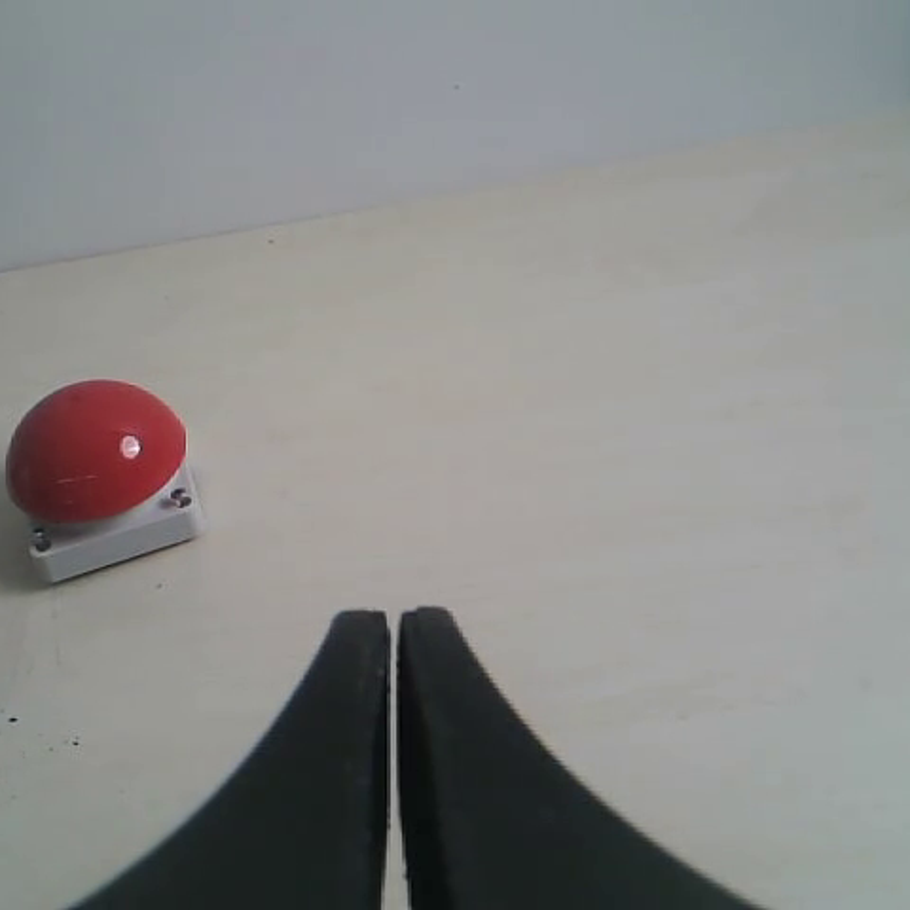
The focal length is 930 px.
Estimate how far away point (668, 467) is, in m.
0.471
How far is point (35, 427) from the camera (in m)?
0.453
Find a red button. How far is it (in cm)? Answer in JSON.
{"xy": [97, 446], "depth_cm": 44.4}
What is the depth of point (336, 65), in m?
0.629
